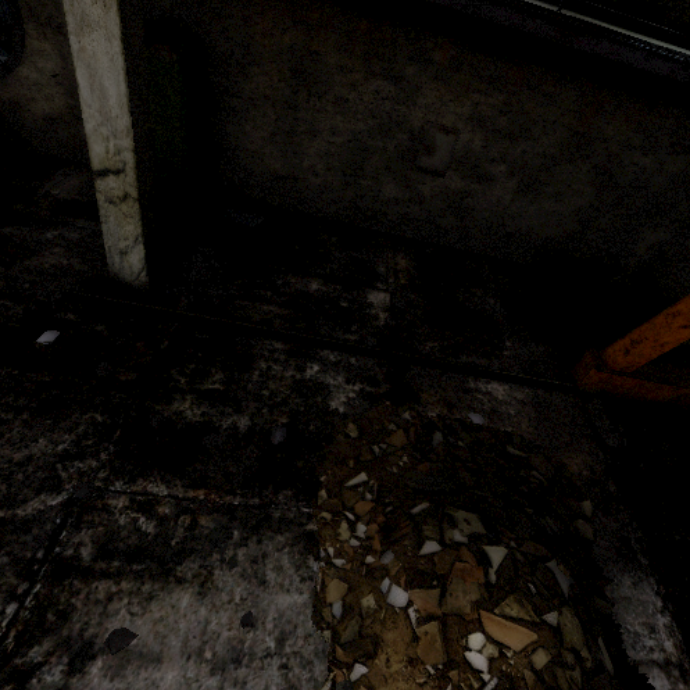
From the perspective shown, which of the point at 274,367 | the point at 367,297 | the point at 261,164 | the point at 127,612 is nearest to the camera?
the point at 127,612

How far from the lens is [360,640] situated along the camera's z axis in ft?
12.0

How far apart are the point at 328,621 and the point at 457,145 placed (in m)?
6.86

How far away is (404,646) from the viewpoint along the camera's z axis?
3428mm

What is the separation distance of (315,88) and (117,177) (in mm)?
3508

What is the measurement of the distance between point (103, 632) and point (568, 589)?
361 centimetres

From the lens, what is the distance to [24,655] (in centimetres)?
333

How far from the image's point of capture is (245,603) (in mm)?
3751

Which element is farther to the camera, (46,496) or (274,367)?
(274,367)

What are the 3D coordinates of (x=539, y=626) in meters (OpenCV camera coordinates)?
(1.47, 2.10, 3.36)

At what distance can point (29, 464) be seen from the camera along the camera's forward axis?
4.22 meters

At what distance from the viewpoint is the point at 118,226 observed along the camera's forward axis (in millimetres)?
5338

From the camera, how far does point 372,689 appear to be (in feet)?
11.1

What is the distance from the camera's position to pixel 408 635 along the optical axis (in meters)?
3.46

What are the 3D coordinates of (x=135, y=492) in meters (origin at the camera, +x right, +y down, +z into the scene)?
(-1.83, 1.28, 4.21)

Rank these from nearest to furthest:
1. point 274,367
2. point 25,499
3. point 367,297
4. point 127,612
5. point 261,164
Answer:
point 127,612 → point 25,499 → point 274,367 → point 367,297 → point 261,164

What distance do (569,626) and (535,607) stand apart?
312 millimetres

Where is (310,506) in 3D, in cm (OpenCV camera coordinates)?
(-31, 151, 439)

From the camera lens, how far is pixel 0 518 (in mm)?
3888

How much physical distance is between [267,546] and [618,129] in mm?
7869

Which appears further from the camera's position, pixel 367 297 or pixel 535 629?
pixel 367 297

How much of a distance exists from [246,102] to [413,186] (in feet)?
10.1

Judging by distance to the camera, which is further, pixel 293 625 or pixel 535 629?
pixel 293 625
